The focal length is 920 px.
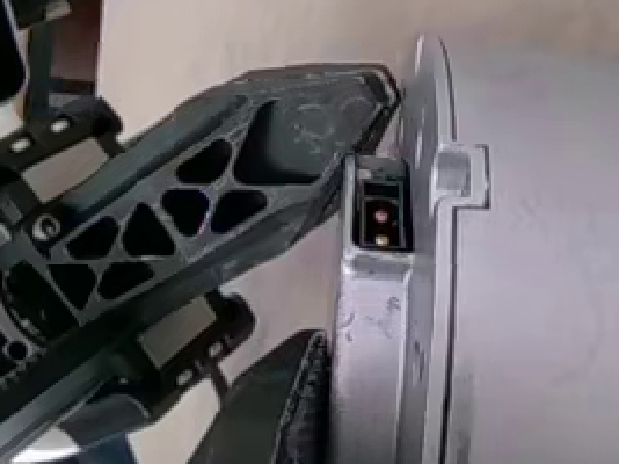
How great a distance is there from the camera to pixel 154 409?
0.165 meters

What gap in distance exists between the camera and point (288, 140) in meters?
0.139

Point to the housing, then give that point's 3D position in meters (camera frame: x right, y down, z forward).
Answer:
(583,205), at (0.025, -0.002, 0.082)

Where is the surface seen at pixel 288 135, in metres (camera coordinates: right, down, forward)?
(-0.003, -0.014, 0.139)

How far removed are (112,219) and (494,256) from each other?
84 mm

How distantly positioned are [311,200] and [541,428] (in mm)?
74

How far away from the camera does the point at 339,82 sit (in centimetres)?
13.3

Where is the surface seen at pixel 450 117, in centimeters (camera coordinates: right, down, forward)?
(1.4, -1.1, 8.9)

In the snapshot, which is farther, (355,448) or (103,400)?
(103,400)

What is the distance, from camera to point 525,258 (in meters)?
0.078

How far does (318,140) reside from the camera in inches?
5.41

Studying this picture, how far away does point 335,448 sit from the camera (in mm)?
86

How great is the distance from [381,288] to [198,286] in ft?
0.227

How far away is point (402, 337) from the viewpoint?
0.278 ft

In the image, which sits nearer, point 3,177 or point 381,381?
point 381,381

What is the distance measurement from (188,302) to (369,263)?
0.075 meters

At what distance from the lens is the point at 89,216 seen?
149 millimetres
